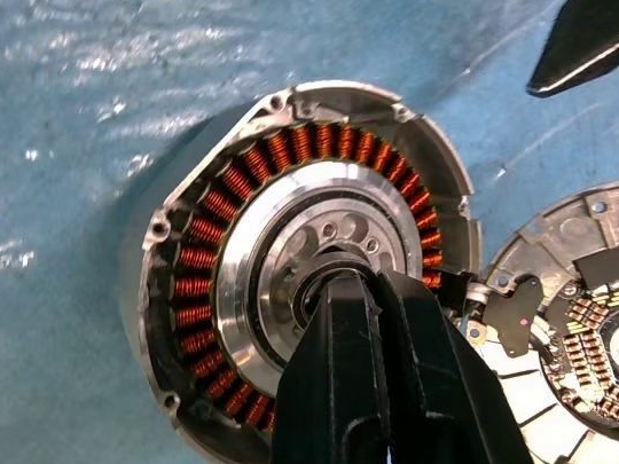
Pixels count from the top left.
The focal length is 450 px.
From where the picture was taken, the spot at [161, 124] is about 11.1 cm away.
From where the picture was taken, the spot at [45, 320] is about 10.3 cm away.
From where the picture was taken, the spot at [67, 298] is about 10.5 cm away.
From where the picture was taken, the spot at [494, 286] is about 12.7 cm away.
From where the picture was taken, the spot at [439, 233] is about 13.1 cm away.
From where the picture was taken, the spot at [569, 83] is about 10.8 cm away.
